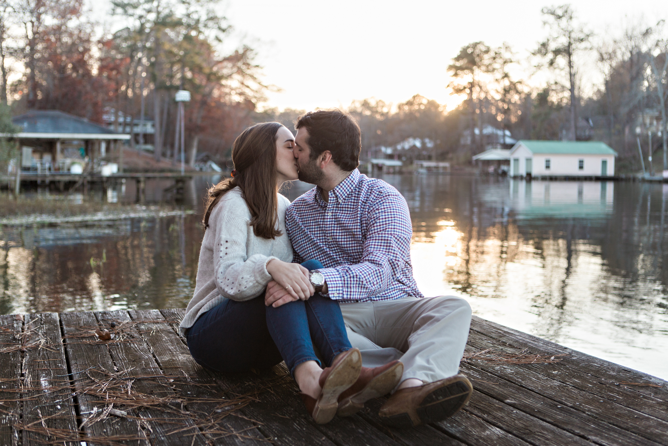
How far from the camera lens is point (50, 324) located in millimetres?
3518

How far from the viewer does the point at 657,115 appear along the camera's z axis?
50406mm

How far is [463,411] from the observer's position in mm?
2283

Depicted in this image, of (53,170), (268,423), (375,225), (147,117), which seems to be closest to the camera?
(268,423)

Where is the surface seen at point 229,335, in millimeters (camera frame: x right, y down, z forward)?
(-425, 459, 2414)

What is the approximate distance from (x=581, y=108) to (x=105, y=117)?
4729 cm

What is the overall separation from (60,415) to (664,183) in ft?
134

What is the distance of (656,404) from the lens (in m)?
2.36

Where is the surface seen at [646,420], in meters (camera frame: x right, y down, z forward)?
(1.16, 0.74, 2.20)

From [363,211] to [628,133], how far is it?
55.1 meters

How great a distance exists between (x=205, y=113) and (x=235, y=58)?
5.97 metres

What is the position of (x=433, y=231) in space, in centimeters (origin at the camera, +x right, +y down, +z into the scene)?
(207, 18, 1233)

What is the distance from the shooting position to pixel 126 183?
115 feet

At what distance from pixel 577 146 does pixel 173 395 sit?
48.9 meters

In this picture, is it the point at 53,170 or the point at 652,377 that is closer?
the point at 652,377

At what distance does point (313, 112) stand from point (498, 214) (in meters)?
14.2

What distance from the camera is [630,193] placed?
87.8 ft

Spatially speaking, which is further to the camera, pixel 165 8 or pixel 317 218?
pixel 165 8

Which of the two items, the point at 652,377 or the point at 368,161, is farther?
the point at 368,161

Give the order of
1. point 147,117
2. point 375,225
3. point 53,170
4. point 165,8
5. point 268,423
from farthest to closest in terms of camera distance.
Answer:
point 147,117
point 165,8
point 53,170
point 375,225
point 268,423

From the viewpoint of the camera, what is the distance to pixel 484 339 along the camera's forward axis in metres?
3.34

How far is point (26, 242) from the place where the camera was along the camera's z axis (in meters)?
9.93

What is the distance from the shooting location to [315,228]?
2.83 metres
